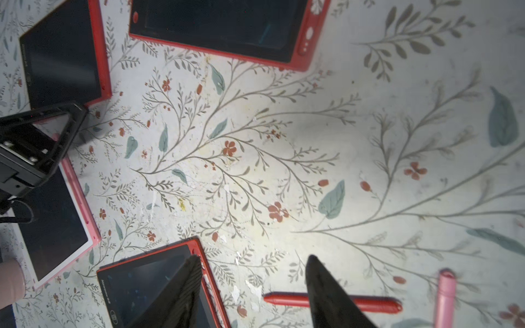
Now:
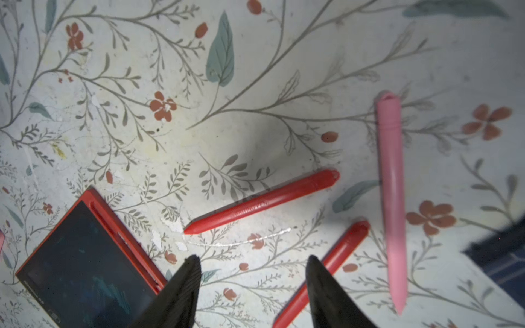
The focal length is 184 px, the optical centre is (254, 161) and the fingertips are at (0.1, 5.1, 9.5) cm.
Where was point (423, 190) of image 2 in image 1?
out of view
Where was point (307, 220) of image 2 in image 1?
out of view
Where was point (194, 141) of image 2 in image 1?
[294, 242]
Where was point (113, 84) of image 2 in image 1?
[245, 184]
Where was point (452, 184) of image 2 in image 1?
out of view
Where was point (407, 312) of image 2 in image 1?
out of view
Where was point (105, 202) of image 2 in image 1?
[204, 251]
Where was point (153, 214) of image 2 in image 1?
[240, 275]
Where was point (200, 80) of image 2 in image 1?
[313, 208]
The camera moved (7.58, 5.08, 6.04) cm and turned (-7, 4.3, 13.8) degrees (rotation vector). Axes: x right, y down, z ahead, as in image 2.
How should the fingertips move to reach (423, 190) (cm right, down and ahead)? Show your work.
Match in image 1: out of view, so can't triangulate
Depth by eye ~ 9.1 cm
Right of the camera = (x - centre x) * depth / focal length = (423 - 254) * 9.1 / 184 = 8.4 cm
Down from the camera = (y - centre y) * depth / focal length = (190 - 161) * 9.1 / 184 = 1.4 cm
Offset = (right, down, depth) - fingertips = (8.4, 1.4, 9.1) - (0.1, 5.1, 9.5) = (8.3, -3.7, -0.4) cm
Between the fingers? no
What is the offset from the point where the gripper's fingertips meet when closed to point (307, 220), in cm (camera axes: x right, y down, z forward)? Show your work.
Match in image 1: out of view, so can't triangulate
Depth by eye ~ 11.2 cm
Right of the camera ~ 3.2 cm
Down from the camera ~ 3.4 cm
Offset = (right, down, depth) - fingertips = (3.2, 3.4, 11.2) - (0.1, 5.1, 9.5) = (3.1, -1.7, 1.7) cm
Between the fingers? no
